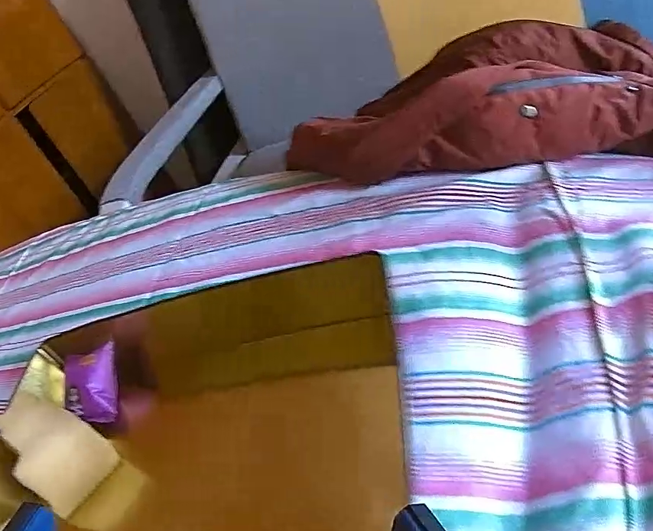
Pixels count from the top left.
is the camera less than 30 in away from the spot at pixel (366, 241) yes
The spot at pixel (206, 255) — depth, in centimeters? 40.8
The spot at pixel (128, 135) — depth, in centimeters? 133.6
